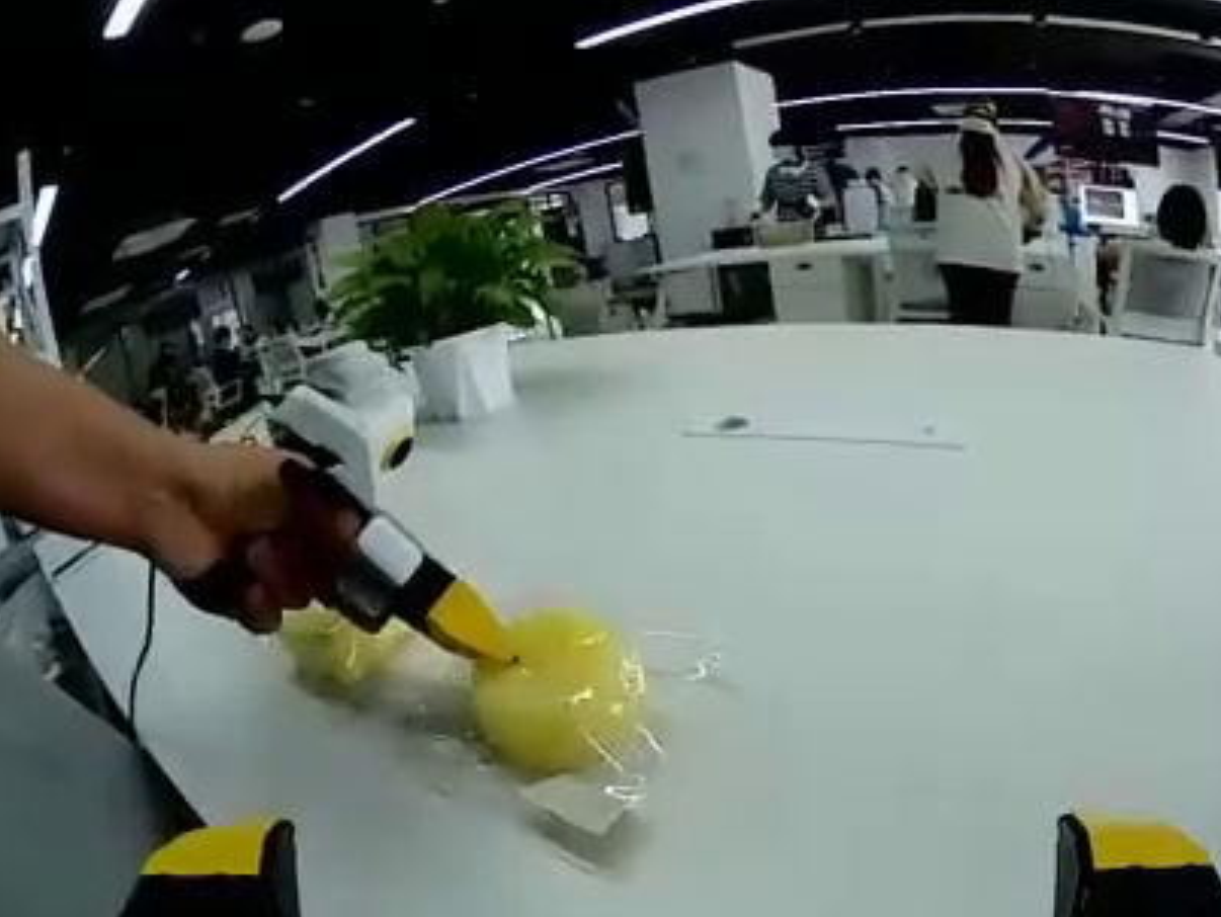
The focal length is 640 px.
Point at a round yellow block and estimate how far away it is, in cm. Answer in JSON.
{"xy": [560, 709], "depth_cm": 28.0}
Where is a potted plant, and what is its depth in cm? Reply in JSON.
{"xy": [438, 293], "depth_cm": 76.9}
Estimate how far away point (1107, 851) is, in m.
0.078
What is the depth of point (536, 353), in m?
1.337
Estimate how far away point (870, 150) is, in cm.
526.9
